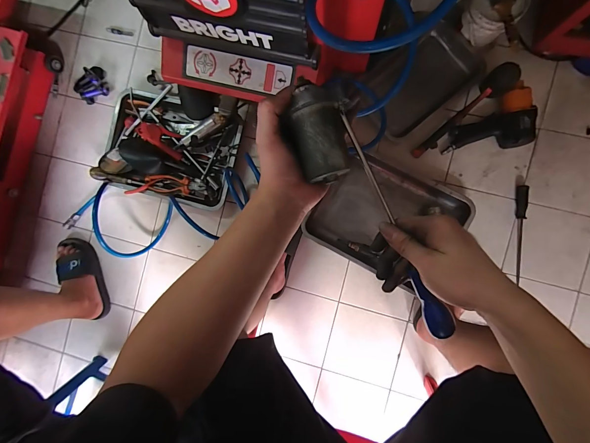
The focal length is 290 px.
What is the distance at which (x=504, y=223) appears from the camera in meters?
0.778

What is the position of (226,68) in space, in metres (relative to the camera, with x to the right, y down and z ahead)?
(-0.147, -0.325, 0.608)

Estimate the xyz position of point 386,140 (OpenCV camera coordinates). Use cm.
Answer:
(25.9, -23.0, 80.8)

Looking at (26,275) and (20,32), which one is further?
(26,275)

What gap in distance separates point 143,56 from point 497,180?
111.3 centimetres

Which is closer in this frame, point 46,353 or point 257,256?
point 257,256

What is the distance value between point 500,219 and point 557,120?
0.309 metres

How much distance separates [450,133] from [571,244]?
1.455 feet

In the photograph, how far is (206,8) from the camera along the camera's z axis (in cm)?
46.3

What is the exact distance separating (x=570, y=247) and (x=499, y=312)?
2.561ft

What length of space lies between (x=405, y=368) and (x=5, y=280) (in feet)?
4.170

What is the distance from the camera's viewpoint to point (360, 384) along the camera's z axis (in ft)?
2.759

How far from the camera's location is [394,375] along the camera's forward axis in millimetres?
819

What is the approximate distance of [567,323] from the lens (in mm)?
769

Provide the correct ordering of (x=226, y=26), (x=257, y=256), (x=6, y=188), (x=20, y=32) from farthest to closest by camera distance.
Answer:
(x=6, y=188)
(x=20, y=32)
(x=226, y=26)
(x=257, y=256)

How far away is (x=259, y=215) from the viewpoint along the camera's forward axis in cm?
29.3

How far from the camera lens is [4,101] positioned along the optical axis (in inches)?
28.67

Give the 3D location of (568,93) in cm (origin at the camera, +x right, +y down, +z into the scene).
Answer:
(74.4, -34.7, 77.5)

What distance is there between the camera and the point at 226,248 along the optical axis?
0.288 meters

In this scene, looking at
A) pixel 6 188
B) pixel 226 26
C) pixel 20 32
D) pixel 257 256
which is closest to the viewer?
pixel 257 256

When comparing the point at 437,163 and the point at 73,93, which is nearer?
the point at 437,163

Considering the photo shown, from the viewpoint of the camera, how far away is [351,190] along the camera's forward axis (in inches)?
32.92

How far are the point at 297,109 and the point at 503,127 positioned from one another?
73.4 cm
